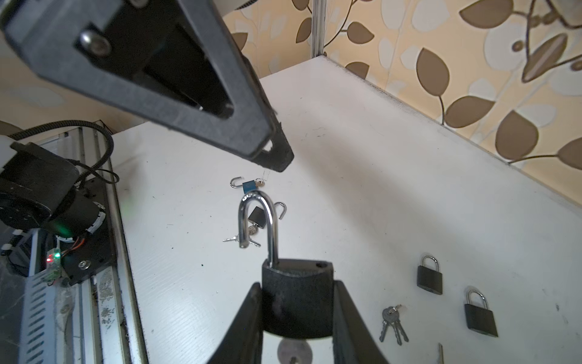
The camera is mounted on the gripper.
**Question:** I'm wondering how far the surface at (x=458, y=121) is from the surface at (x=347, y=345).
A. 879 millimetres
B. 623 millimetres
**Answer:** B

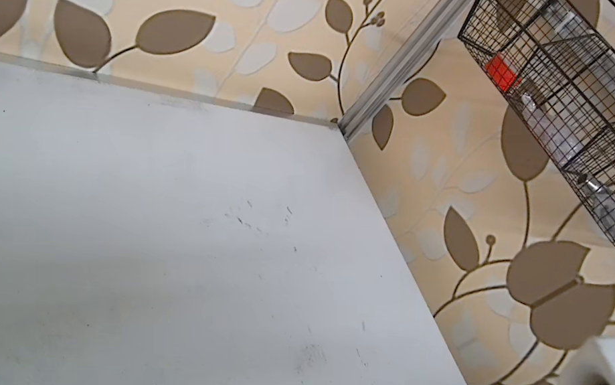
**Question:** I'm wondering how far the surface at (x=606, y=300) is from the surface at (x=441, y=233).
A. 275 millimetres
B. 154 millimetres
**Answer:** A

